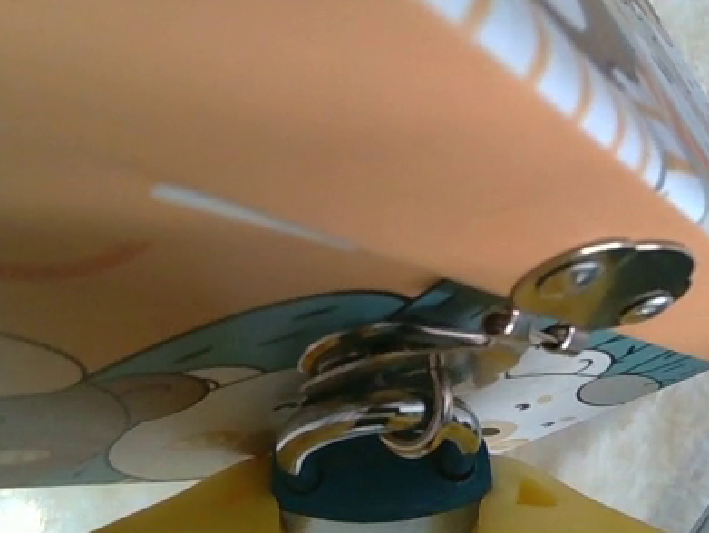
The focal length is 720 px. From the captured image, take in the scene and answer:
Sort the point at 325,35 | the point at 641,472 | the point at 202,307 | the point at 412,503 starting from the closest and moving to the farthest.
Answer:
the point at 325,35 < the point at 202,307 < the point at 412,503 < the point at 641,472

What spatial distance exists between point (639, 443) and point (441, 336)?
0.403 meters

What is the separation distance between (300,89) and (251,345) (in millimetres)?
31

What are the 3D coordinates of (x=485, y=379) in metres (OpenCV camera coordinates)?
(0.015, 0.013, 0.084)

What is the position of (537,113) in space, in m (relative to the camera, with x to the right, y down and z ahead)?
(0.010, -0.009, 0.040)

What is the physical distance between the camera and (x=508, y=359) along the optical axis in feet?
0.259

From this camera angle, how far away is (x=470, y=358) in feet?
0.244

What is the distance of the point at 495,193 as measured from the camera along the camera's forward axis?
0.046 m

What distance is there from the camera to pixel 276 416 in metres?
0.082

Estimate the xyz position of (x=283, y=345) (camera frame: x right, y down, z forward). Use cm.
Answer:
(-0.6, 0.7, 6.3)

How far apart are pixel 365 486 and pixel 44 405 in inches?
1.30

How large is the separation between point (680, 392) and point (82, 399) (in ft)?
1.568

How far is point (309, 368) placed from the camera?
2.72 inches

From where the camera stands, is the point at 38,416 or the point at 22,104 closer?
the point at 22,104

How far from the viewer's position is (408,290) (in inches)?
2.25

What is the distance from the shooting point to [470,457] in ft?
0.262

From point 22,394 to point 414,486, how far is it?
4.0 cm

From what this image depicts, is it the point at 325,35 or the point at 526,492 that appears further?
the point at 526,492

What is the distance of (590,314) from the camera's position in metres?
0.060

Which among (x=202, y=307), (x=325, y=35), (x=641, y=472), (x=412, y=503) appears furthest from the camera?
(x=641, y=472)

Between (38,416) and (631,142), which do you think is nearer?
(631,142)

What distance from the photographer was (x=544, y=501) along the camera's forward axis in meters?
0.080
